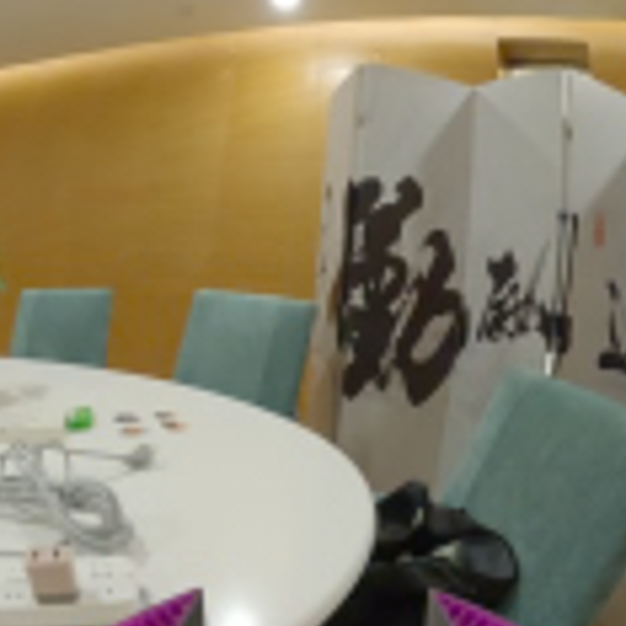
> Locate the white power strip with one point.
x=18, y=585
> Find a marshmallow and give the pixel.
not in the image
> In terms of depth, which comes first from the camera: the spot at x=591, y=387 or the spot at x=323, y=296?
the spot at x=591, y=387
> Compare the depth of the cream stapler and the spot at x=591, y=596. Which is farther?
not in frame
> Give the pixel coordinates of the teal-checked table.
not in this picture
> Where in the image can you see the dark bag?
x=371, y=617
